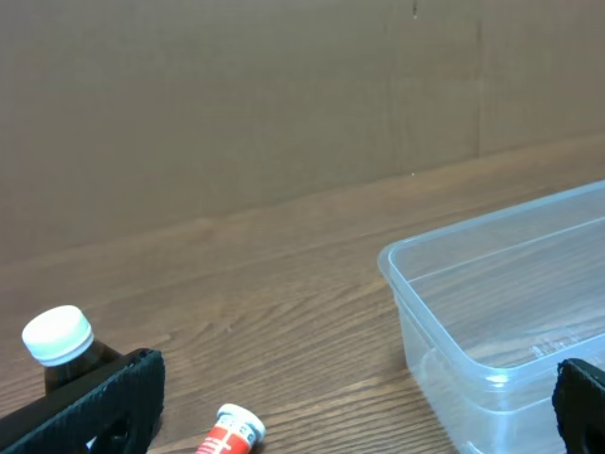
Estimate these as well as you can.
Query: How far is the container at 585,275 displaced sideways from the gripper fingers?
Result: 20.0 centimetres to the right
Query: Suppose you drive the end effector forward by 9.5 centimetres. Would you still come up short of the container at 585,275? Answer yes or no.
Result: yes
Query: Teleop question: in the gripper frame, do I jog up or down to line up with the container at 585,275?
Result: down
